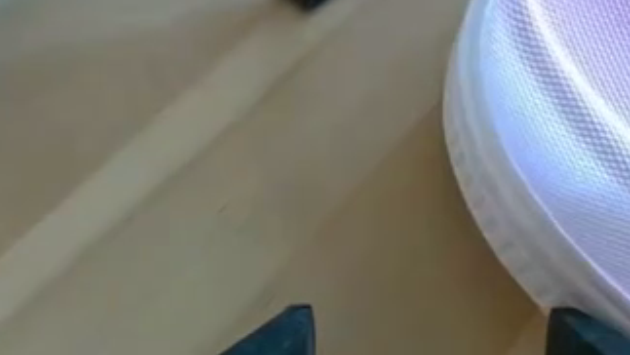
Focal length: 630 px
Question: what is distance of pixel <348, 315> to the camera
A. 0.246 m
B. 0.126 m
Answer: B

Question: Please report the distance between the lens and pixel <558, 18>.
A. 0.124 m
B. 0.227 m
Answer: A

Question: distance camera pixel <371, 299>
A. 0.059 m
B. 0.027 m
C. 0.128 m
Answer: C

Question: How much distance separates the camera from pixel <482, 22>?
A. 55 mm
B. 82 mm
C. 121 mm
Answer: C

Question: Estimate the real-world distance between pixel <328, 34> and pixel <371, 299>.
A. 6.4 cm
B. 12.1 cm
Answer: A

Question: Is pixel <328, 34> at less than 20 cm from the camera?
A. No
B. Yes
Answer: B

